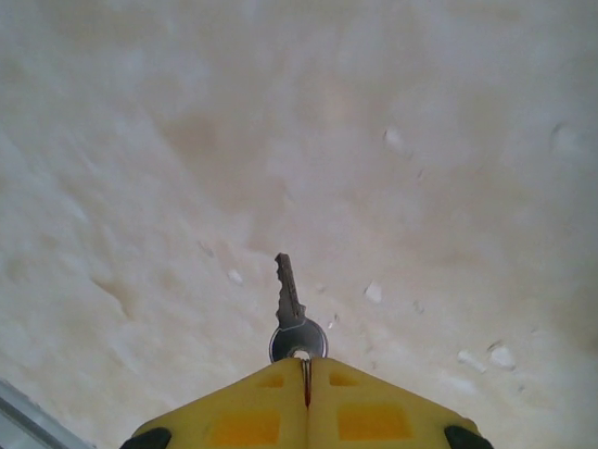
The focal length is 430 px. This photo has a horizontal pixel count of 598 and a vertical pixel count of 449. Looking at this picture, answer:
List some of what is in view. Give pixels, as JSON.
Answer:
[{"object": "key", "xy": [291, 307]}]

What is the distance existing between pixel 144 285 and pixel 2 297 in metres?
0.089

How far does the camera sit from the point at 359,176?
0.149 m

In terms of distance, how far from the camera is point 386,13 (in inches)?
5.41

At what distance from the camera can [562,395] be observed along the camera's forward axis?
0.140 metres

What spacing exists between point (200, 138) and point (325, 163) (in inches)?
2.01

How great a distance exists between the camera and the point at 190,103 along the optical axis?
165mm

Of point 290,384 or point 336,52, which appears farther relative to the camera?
point 336,52

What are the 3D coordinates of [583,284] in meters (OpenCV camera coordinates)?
(0.089, 0.019, 0.133)

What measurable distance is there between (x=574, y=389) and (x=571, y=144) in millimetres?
79

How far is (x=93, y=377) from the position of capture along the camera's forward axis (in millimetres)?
204

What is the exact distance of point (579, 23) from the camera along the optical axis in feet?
0.399

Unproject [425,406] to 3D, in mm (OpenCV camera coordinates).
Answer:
(21, 30, 70)

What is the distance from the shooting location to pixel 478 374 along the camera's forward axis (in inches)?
5.80

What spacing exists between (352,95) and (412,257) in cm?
5.9

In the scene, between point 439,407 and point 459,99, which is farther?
point 459,99

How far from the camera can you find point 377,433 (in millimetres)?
72

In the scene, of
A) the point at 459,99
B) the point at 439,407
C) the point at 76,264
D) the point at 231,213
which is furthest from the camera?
the point at 76,264
